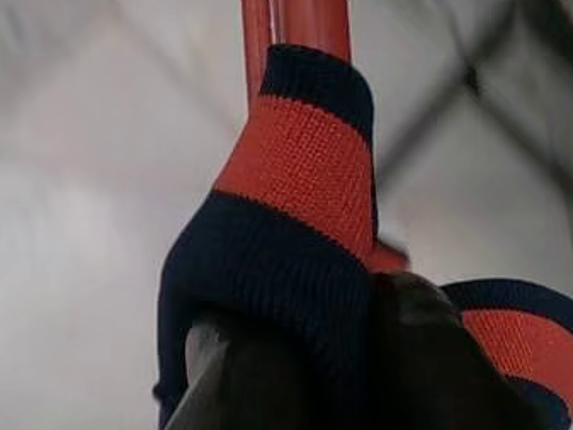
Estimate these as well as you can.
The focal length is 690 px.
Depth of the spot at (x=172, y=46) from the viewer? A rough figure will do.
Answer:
~796 mm
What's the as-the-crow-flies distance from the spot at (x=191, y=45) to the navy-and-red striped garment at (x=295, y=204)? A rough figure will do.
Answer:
~748 mm
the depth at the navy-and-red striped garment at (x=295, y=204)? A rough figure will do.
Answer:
~83 mm
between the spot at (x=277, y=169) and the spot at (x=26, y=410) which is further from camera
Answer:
the spot at (x=26, y=410)
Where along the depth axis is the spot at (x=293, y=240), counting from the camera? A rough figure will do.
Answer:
~79 mm
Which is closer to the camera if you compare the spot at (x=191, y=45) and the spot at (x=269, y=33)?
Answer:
the spot at (x=269, y=33)
